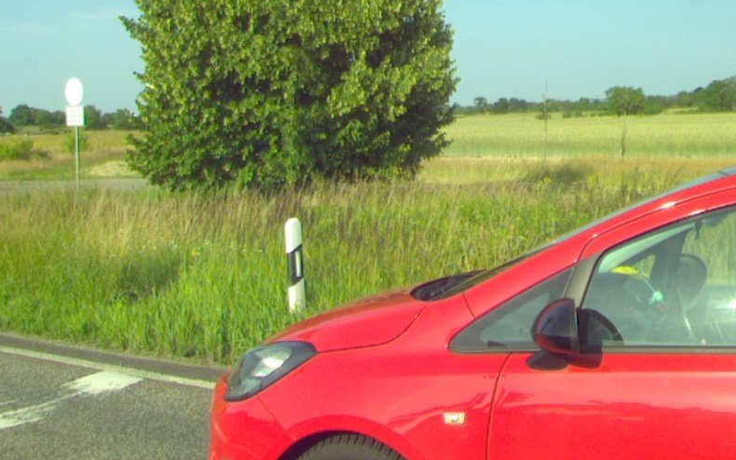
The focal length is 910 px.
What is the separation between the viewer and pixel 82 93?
20456mm

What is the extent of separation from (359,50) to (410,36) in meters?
1.76

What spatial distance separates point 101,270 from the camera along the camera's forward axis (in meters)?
8.43

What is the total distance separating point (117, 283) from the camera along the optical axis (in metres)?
8.30

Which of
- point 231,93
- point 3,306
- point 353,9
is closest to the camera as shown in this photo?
point 3,306

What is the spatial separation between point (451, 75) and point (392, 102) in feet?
12.2

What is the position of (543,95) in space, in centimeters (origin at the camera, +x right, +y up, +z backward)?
(624, 462, -3216)

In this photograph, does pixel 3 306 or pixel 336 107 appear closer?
pixel 3 306

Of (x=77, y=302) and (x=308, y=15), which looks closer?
(x=77, y=302)

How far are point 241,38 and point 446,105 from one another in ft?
16.2

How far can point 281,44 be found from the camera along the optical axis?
17824 mm

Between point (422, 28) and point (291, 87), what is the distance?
3.49 meters

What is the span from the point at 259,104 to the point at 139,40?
2795mm

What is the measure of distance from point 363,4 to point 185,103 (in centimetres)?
388

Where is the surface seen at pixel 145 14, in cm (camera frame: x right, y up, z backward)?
(-469, 437, -1872)

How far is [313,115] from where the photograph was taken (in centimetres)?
1692

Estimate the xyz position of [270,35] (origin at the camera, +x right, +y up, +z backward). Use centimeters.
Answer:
(-190, 363, -1731)

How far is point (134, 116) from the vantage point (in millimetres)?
18296

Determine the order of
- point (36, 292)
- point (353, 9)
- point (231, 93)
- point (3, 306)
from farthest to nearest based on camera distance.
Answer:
point (231, 93)
point (353, 9)
point (36, 292)
point (3, 306)

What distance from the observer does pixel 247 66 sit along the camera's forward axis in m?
17.3

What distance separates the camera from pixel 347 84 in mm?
17271

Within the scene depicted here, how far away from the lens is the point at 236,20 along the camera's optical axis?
17.4 meters

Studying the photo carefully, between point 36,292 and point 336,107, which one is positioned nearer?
point 36,292
